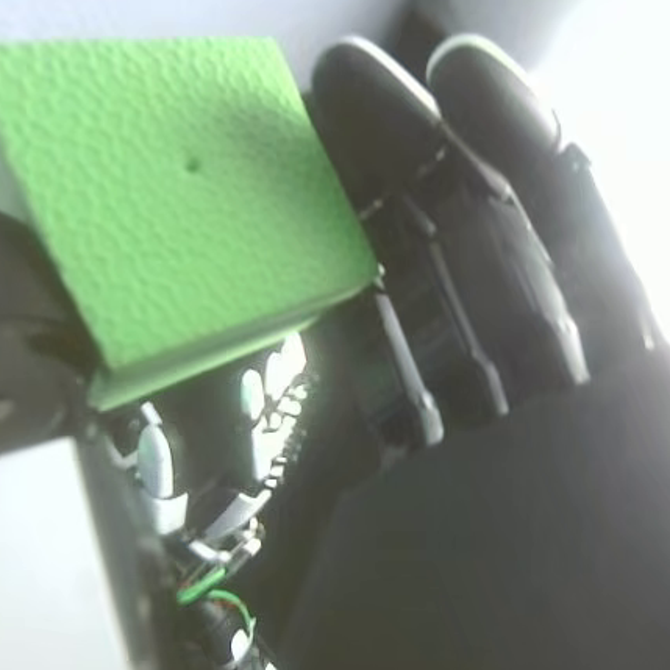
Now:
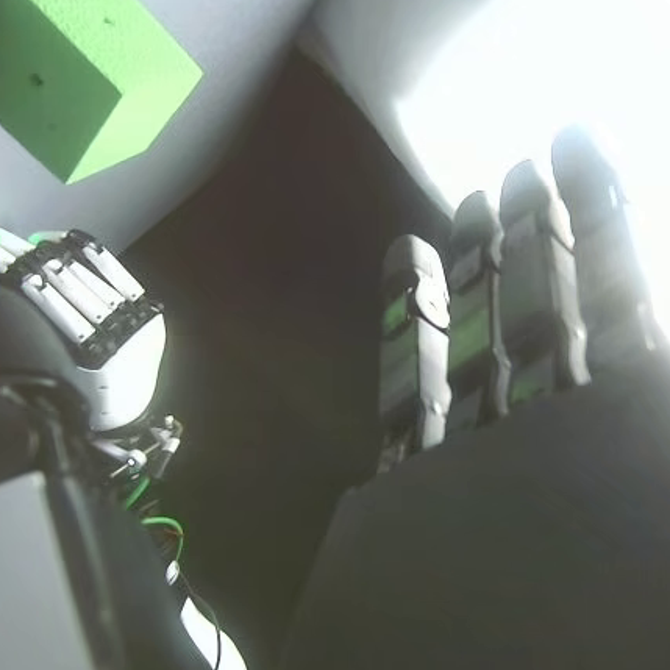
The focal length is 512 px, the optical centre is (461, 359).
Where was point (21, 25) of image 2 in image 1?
out of view
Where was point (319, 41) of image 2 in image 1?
[443, 1]
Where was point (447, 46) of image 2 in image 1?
out of view
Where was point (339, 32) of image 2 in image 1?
out of view
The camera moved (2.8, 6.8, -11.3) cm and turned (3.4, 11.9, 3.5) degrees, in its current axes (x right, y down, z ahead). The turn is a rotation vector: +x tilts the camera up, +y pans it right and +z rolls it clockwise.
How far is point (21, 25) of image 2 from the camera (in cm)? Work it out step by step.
Same point in image 1: out of view, so can't triangulate
Depth by eye ≈ 19.0 cm
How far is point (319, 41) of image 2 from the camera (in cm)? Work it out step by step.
Same point in image 1: (443, 1)
Lens distortion: small
Corrected for the turn = (443, 1) rotated by (-3.4, -11.9, -3.5) degrees = (316, 39)
Parallax in x = 316 − 319 = -3 px, too small to triangulate
Depth by eye ≈ 53.0 cm
